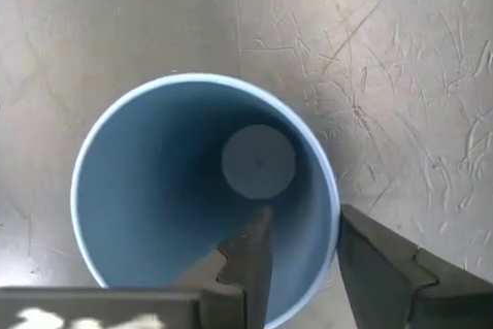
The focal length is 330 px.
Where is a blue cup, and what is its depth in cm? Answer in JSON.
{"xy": [201, 153], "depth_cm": 18.8}
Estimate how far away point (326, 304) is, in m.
0.229
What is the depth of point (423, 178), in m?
0.209
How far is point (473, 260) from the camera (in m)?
0.212
